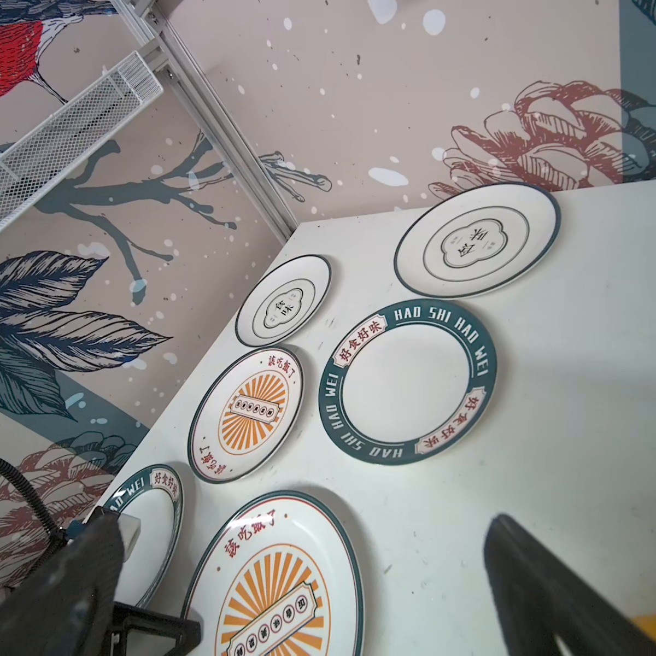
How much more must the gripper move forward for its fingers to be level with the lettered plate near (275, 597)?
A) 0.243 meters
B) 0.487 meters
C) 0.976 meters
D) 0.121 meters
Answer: D
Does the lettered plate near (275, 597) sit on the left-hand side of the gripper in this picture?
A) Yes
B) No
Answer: A
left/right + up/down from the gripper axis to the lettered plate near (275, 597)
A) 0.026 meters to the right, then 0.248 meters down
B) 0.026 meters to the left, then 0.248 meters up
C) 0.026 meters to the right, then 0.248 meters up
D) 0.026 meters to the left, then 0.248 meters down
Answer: D
